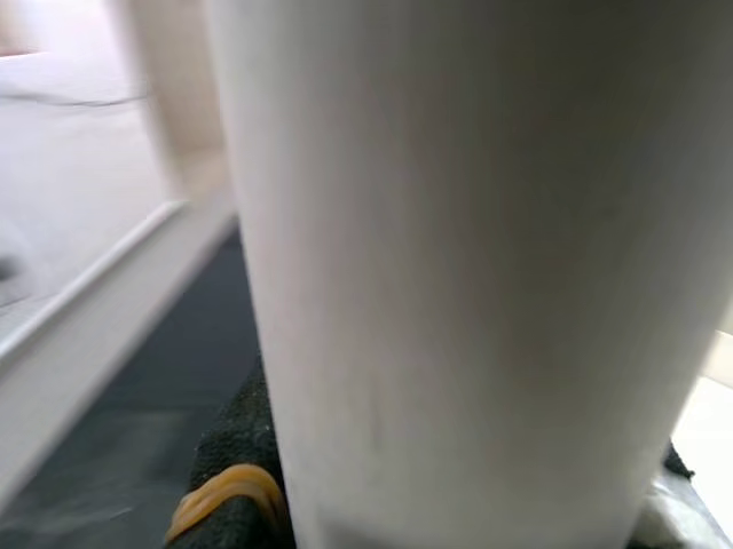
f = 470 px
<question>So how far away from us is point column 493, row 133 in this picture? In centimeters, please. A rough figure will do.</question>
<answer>4</answer>
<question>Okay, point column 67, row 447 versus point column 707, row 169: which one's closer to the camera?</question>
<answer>point column 707, row 169</answer>
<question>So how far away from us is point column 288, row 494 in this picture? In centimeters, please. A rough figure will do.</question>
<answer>6</answer>
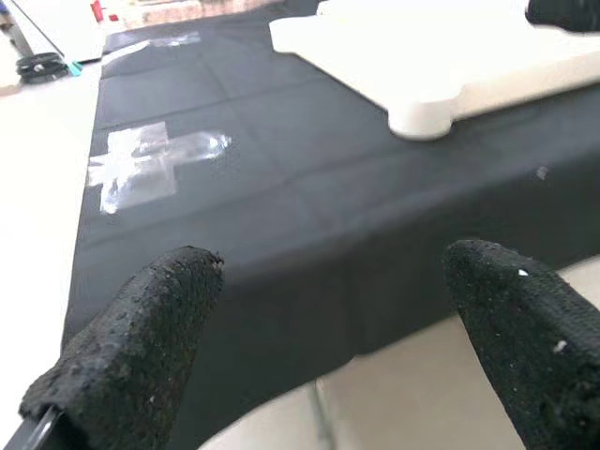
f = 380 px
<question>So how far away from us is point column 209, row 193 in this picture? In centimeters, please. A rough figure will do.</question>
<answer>25</answer>
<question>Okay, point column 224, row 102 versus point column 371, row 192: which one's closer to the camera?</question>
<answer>point column 371, row 192</answer>
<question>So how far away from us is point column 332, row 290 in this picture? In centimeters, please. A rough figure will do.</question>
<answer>21</answer>
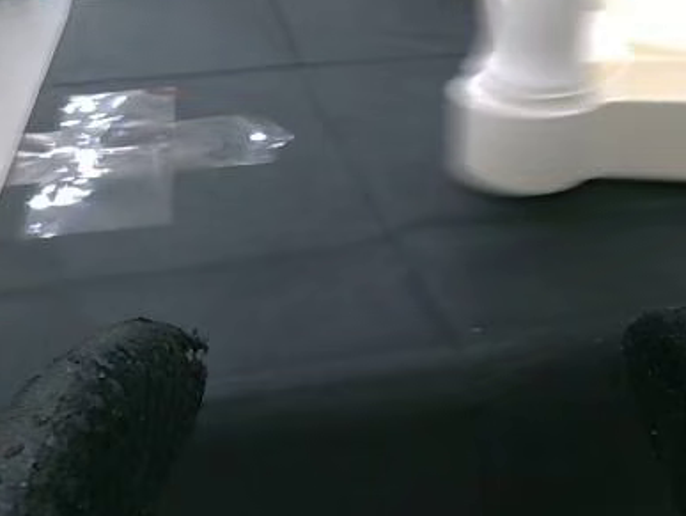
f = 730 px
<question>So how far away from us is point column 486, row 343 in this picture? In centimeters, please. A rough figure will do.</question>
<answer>19</answer>
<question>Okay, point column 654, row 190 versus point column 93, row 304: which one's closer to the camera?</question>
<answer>point column 93, row 304</answer>
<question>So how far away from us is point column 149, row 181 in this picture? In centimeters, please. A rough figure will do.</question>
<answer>27</answer>
